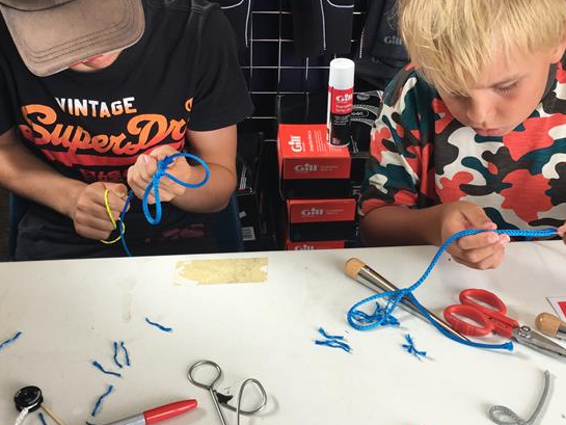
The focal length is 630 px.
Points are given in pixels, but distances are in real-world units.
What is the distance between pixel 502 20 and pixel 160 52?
64cm

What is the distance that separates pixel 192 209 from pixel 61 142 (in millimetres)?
286

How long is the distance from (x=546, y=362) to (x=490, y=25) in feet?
1.49

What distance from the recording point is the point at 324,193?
179cm

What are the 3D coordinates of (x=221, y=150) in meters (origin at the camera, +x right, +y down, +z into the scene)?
(-0.13, -0.13, 1.30)

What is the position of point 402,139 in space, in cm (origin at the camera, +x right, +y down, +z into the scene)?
(22, -13, 117)

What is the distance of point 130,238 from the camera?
51.8 inches

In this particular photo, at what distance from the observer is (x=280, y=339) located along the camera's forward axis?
86cm

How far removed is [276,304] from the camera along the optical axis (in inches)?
35.7

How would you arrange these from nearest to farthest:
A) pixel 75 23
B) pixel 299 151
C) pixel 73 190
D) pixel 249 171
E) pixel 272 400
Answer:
1. pixel 272 400
2. pixel 75 23
3. pixel 73 190
4. pixel 299 151
5. pixel 249 171

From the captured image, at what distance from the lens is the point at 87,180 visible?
1297 mm

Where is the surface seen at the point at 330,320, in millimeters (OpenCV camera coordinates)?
(66, 150, 881)

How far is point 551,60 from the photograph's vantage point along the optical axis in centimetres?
95

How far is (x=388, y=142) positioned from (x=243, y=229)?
89 cm

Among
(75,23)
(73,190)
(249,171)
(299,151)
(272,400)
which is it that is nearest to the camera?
(272,400)

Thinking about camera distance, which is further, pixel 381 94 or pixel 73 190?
pixel 381 94

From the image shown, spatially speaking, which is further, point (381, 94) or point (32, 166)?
point (381, 94)

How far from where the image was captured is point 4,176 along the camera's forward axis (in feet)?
4.08

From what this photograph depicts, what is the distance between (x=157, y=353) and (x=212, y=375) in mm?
84

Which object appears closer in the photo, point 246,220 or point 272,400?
point 272,400

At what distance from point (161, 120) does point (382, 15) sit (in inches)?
41.4

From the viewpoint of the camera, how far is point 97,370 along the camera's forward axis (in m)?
0.82

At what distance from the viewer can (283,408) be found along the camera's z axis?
2.52ft
